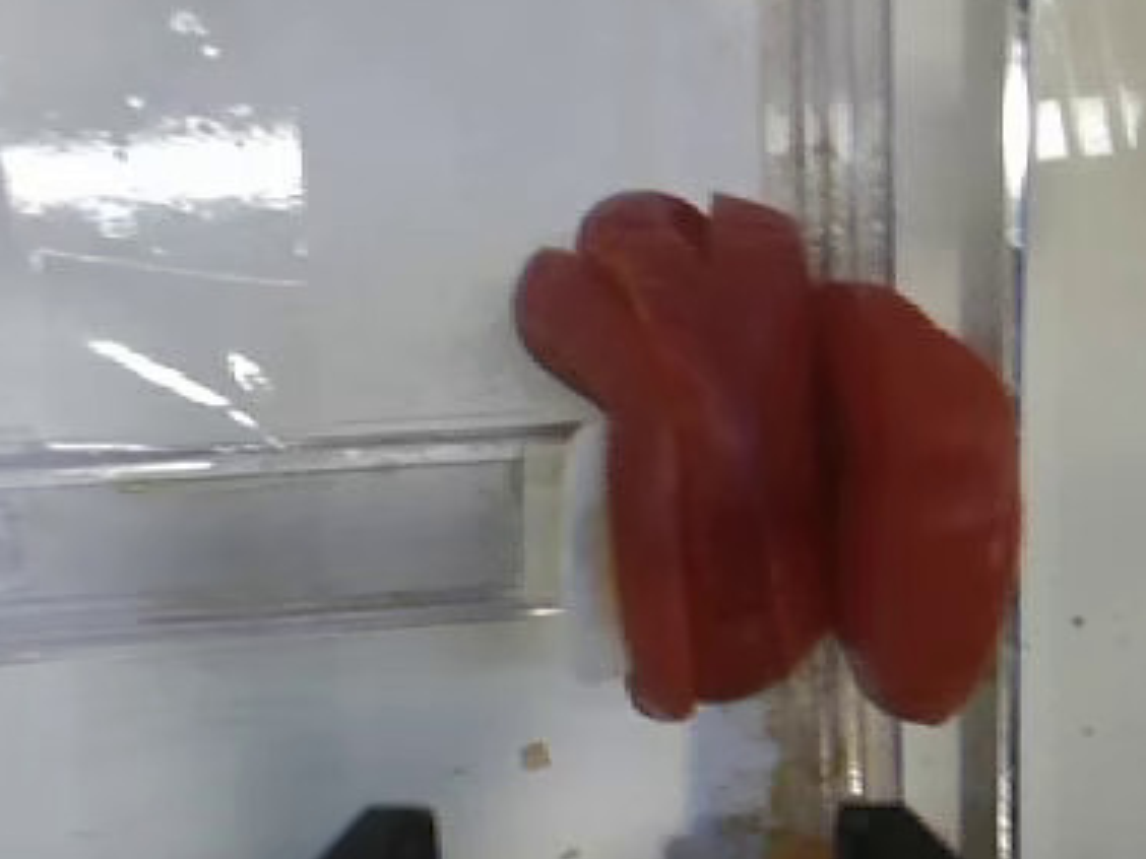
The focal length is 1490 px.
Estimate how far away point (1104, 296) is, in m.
0.27
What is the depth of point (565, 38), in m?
0.26
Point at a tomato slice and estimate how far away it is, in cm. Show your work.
Location: (925, 424)
Opposite edges: (912, 307), (938, 720)
Span in the image = sqrt((938 - 912)^2 + (720 - 307)^2) = 414 px
Physical span ≈ 5.8 cm
Distance from the camera = focal length * physical span / span in the image = 1490 * 5.8 / 414 = 20.9 cm
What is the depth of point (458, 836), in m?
0.28
